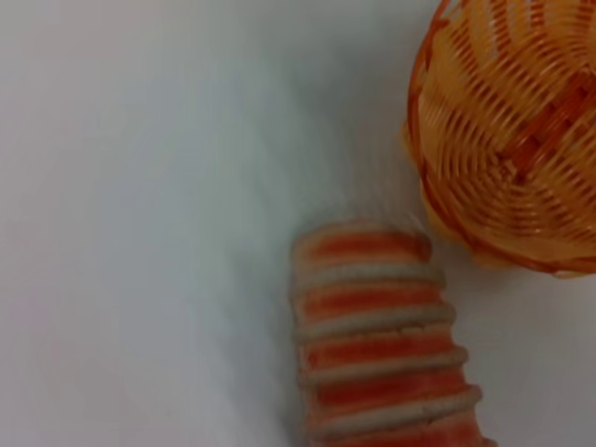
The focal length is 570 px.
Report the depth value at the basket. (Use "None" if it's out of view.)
about 25 centimetres

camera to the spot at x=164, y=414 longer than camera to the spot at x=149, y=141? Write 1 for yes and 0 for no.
0

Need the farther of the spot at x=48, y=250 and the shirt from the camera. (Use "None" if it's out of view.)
None

